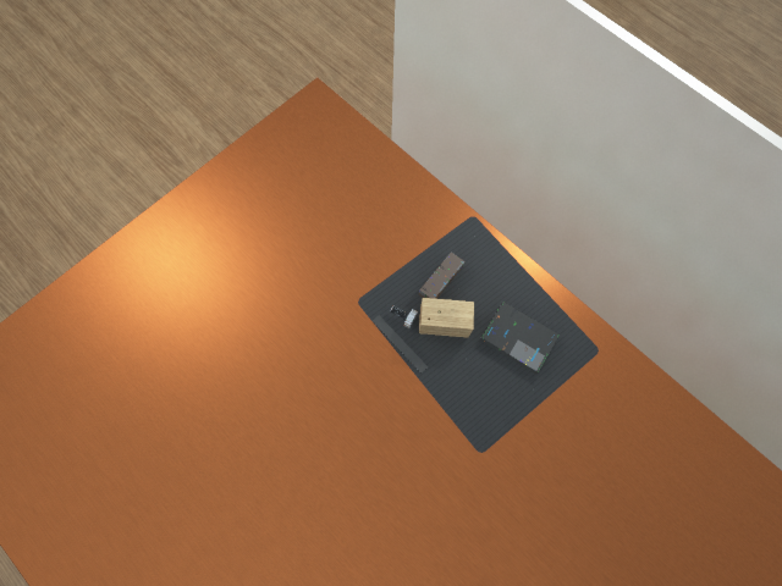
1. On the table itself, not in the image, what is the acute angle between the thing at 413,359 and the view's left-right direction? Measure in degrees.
48 deg
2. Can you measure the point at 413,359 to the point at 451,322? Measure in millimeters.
109 mm
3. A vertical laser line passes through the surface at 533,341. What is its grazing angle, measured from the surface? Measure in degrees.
90 deg
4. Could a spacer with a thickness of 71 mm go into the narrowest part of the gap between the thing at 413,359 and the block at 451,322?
no
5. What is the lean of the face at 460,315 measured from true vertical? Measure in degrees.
89 deg
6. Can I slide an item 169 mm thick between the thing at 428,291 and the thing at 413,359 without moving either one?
no
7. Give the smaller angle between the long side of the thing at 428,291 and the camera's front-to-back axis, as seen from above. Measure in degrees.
36 deg
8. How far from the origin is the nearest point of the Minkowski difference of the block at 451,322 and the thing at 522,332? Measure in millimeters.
23 mm
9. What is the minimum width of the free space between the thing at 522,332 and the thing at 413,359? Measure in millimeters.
118 mm
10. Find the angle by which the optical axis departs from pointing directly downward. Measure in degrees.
19 deg
